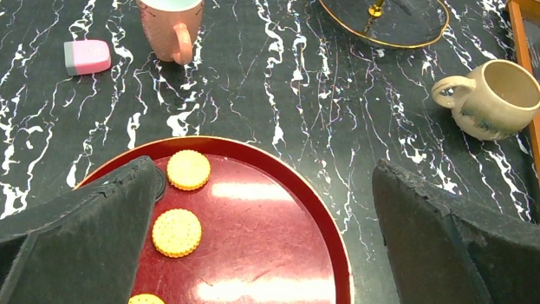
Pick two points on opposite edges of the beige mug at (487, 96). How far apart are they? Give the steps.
True size ≈ 10.0 cm
Edges: (476, 67), (503, 137)
Apparent size = √((503 - 476)² + (137 - 67)²) = 75 px
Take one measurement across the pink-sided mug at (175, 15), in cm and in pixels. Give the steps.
True size ≈ 7.1 cm
Edges: (139, 9), (200, 19)
Apparent size = √((200 - 139)² + (19 - 9)²) = 62 px
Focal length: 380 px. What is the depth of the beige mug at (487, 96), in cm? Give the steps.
Distance = focal length · true size / apparent size = 380 · 10.0 / 75 = 50.7 cm
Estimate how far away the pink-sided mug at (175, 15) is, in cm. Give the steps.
Distance = focal length · true size / apparent size = 380 · 7.1 / 62 = 43.5 cm
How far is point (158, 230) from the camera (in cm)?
37.3
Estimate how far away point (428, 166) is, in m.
0.498
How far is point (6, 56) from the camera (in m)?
0.472
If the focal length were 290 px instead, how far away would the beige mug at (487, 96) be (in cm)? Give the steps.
Distance = focal length · true size / apparent size = 290 · 10.0 / 75 = 38.7 cm
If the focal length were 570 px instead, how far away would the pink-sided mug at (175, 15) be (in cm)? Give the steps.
Distance = focal length · true size / apparent size = 570 · 7.1 / 62 = 65.3 cm
